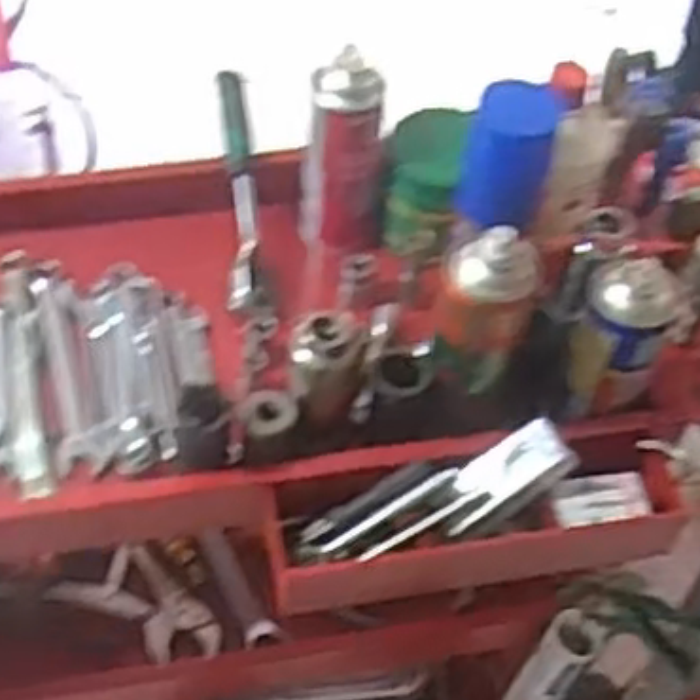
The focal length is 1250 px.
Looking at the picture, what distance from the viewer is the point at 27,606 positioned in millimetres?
1149

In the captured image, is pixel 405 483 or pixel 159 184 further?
pixel 159 184

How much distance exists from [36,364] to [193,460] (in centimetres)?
16.9

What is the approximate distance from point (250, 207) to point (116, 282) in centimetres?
12.9

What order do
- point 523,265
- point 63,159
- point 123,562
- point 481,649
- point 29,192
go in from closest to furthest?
1. point 523,265
2. point 29,192
3. point 123,562
4. point 481,649
5. point 63,159

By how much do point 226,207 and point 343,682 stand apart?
613mm

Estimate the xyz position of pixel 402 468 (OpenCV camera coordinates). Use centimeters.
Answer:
(3.7, 8.4, 88.3)

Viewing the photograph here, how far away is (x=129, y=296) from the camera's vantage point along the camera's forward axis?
103.1cm

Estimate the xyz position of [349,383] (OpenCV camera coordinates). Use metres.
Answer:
(-0.001, 0.024, 0.884)

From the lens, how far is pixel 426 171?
3.402ft

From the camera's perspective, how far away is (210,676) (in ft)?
4.495

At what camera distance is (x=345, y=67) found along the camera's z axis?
3.195ft

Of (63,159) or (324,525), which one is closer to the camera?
(324,525)

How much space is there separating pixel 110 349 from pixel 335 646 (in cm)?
56.1

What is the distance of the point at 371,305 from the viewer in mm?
1045

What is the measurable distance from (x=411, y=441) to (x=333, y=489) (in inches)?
2.77

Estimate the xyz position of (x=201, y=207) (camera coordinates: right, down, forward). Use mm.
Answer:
(-126, -120, 1061)

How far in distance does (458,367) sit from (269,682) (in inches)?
24.52

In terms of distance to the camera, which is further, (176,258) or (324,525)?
(176,258)

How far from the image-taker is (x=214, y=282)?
106.6cm

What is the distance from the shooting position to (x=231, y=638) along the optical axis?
117.6 cm

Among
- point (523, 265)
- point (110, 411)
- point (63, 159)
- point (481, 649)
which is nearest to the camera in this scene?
point (523, 265)

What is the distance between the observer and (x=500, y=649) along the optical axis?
1391 millimetres
